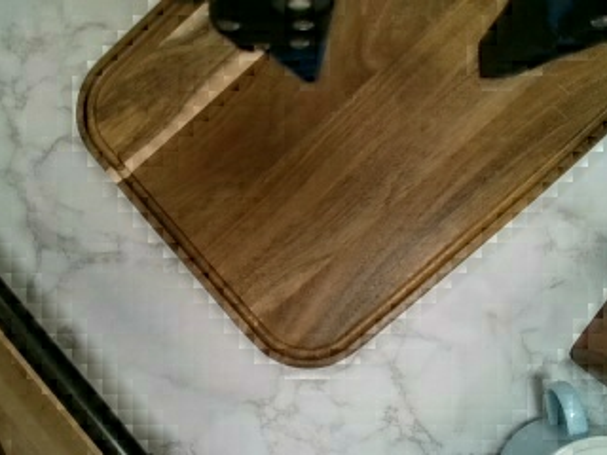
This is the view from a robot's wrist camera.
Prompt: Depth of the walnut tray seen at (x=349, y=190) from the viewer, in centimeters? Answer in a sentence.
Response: In camera coordinates, the walnut tray seen at (x=349, y=190) has a depth of 45.7cm.

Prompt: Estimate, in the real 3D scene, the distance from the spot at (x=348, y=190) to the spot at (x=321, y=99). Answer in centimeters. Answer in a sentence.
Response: The spot at (x=321, y=99) lies at a distance from the spot at (x=348, y=190) of about 7.6cm.

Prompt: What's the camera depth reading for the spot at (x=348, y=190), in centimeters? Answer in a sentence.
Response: The picture puts the spot at (x=348, y=190) at a depth of 45.7cm.

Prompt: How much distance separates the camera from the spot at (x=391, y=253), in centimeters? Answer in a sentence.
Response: The spot at (x=391, y=253) has a depth from the camera of 45.2cm.

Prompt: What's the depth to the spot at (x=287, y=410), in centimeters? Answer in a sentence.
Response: From the lens, the spot at (x=287, y=410) is about 46.2cm away.

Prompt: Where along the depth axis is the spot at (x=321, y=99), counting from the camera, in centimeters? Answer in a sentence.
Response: The camera is separated from the spot at (x=321, y=99) by 46.3cm.

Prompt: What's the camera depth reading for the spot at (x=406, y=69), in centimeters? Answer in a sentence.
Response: The depth of the spot at (x=406, y=69) is 46.0cm.

